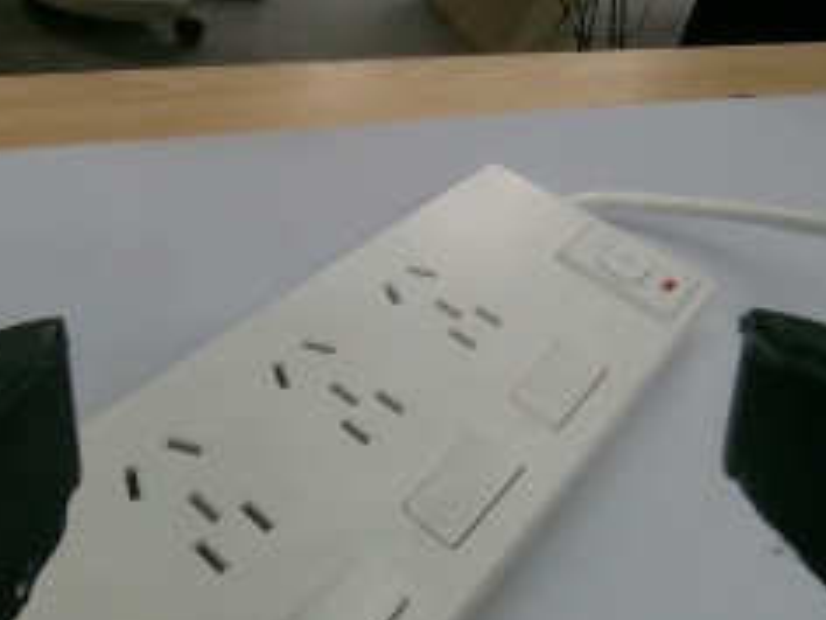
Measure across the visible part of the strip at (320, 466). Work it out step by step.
Physical size ≈ 8.5 cm
Edge pixels: (185, 361), (483, 594)
Size in the image = √((483 − 185)² + (594 − 361)²) = 378 px
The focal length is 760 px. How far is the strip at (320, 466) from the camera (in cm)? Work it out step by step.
Depth = focal length × physical size ÷ size in the image = 760 × 8.5 ÷ 378 = 17.1 cm
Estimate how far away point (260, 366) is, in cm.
18.6
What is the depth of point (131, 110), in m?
0.34
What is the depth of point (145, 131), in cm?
33.4
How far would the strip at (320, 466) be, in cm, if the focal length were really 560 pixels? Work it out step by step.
Depth = focal length × physical size ÷ size in the image = 560 × 8.5 ÷ 378 = 12.6 cm
